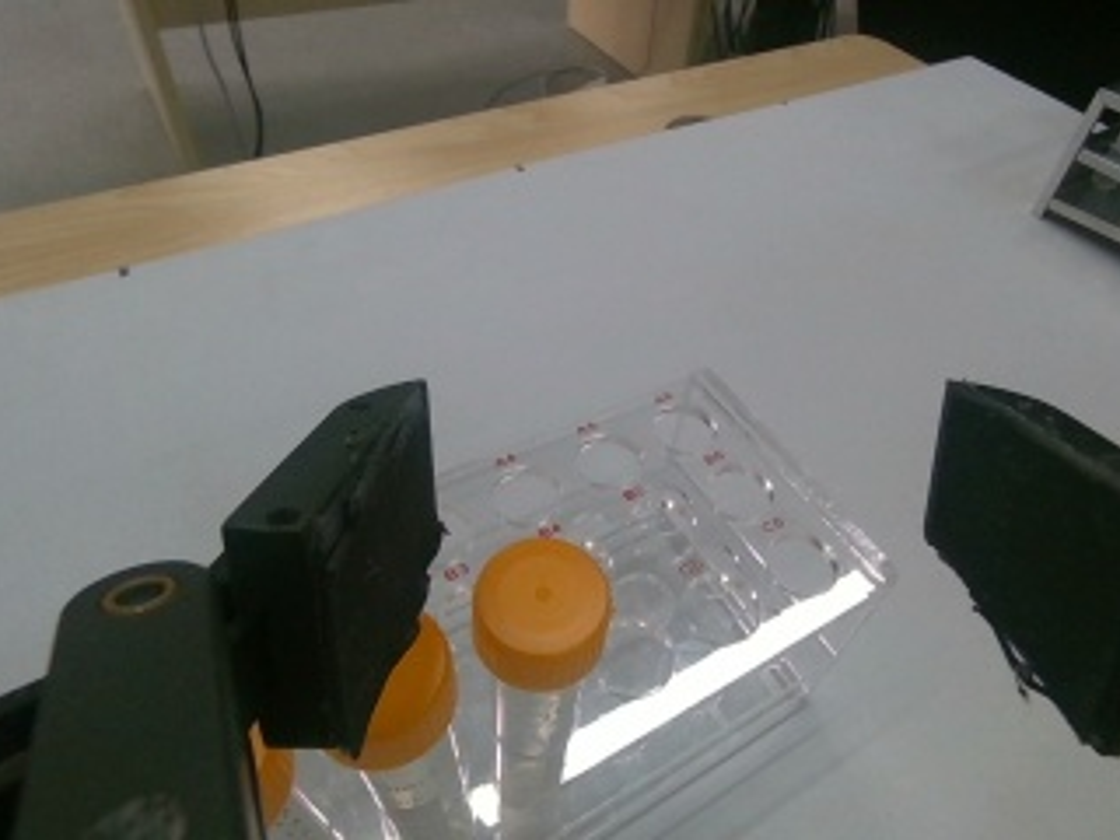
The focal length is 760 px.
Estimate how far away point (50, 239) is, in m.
0.37
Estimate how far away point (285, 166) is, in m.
0.43
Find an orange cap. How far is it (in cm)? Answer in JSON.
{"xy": [540, 600], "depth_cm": 11.1}
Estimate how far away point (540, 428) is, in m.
0.29
